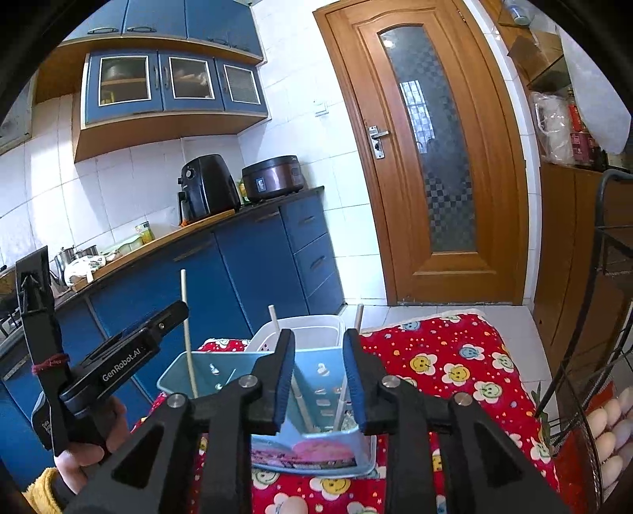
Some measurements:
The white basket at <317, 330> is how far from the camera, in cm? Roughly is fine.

35 centimeters

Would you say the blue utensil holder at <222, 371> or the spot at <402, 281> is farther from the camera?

the spot at <402, 281>

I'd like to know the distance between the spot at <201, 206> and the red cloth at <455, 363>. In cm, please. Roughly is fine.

101 centimeters

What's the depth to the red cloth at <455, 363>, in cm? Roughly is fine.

28 centimeters

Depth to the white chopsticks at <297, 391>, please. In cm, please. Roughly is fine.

20 centimeters

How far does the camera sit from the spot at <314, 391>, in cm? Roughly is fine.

21 centimeters

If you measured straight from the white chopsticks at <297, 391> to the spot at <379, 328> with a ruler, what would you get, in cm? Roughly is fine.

22 centimeters

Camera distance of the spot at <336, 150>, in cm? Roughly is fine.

121 centimeters

